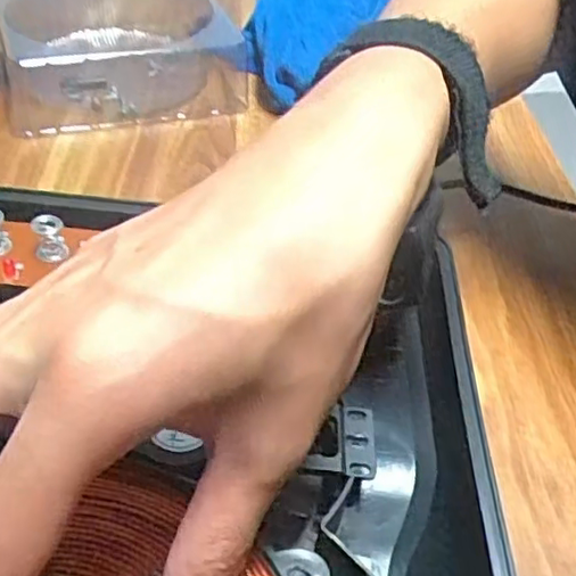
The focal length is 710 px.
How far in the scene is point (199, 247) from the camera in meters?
0.173

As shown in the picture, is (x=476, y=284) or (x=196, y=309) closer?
(x=196, y=309)

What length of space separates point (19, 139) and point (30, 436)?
1.181 feet

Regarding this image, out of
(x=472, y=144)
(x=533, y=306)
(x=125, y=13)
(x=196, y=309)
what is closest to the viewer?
(x=196, y=309)

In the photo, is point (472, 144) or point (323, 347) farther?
point (472, 144)

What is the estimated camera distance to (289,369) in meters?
0.176

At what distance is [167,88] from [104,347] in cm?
41.9

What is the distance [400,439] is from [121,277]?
0.156 meters

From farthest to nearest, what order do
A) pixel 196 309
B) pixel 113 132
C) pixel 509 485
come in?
pixel 113 132, pixel 509 485, pixel 196 309

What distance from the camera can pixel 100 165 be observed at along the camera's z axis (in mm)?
454

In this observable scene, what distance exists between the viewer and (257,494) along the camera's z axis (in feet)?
0.608

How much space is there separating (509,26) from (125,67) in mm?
318

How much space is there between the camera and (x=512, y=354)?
359 mm

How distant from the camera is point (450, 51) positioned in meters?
0.235

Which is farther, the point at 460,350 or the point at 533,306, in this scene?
the point at 533,306

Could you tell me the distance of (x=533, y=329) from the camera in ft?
1.224

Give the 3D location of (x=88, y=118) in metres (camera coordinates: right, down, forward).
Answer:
(-0.141, -0.119, 0.488)

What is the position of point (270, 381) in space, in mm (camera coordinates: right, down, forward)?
(-4, 23, 174)

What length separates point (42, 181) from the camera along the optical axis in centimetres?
44.8

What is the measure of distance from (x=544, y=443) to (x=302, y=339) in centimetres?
19.4

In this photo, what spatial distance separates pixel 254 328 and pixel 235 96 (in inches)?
15.96

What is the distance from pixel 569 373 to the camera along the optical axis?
35.5cm

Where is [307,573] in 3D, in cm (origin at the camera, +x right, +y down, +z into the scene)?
(0.6, 8.6, 21.7)
